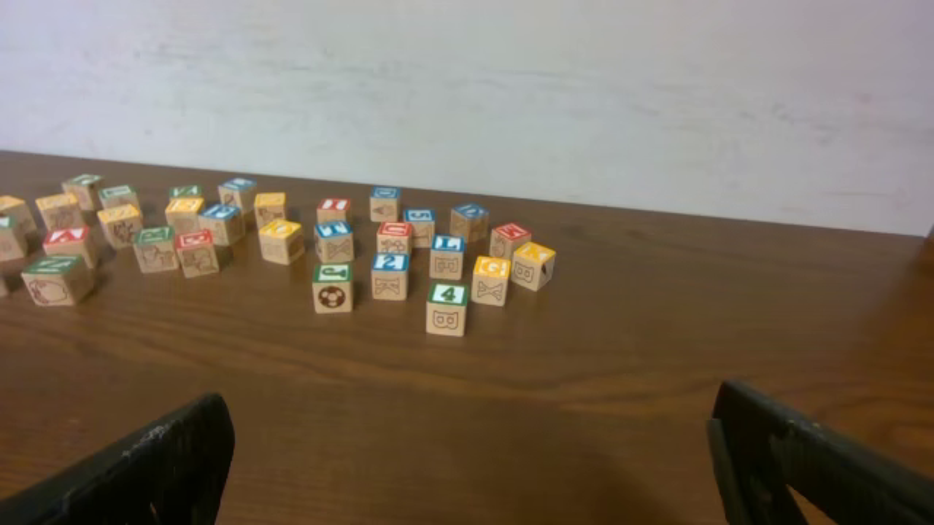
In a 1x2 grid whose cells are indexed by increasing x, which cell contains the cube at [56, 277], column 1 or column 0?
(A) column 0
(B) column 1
A
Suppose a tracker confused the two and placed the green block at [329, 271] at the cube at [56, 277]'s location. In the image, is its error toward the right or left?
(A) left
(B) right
A
